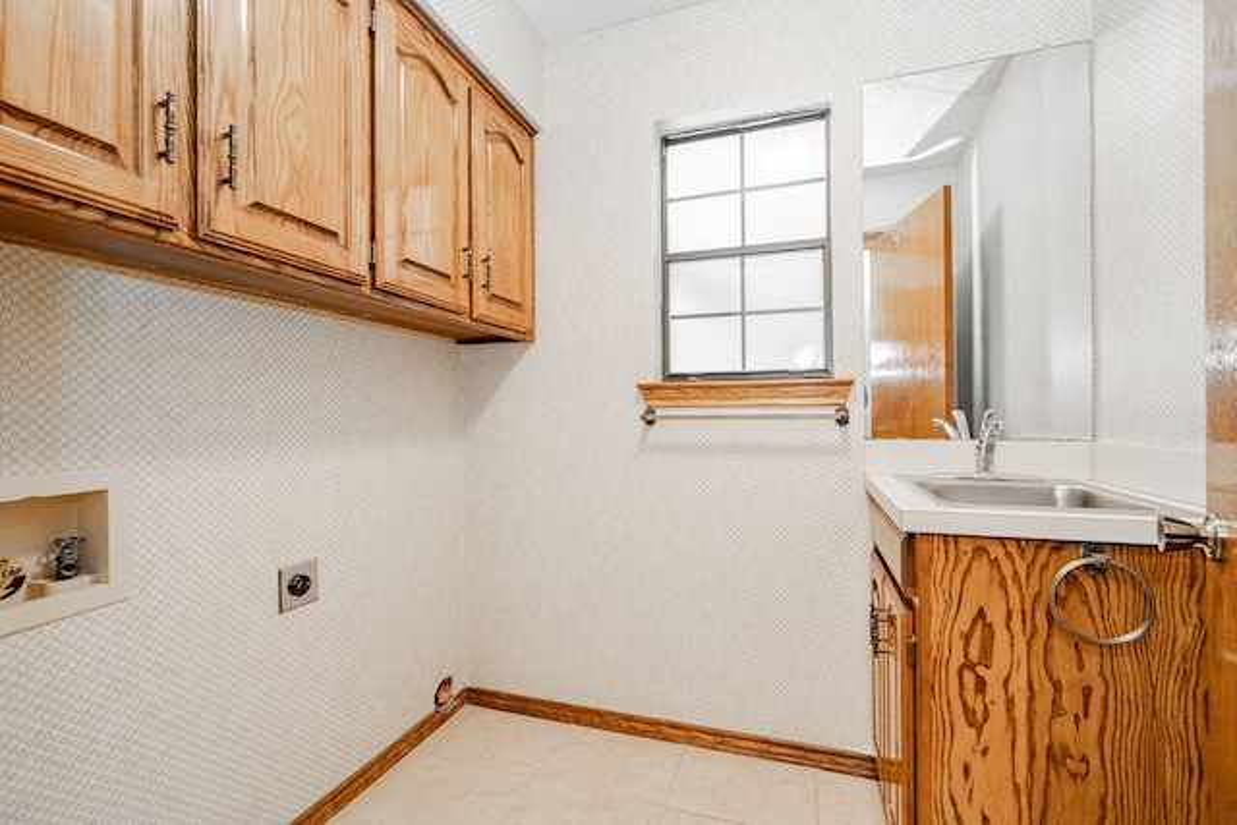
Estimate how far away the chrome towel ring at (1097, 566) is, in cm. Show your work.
Opposite edges: (1046, 599), (1156, 599)
Actual span ≈ 20.1 cm
Apparent span = 1156 - 1046 = 110 px
Focal length ≈ 570 px
Distance from the camera = focal length × actual span / apparent span = 570 × 20.1 / 110 = 104.2 cm
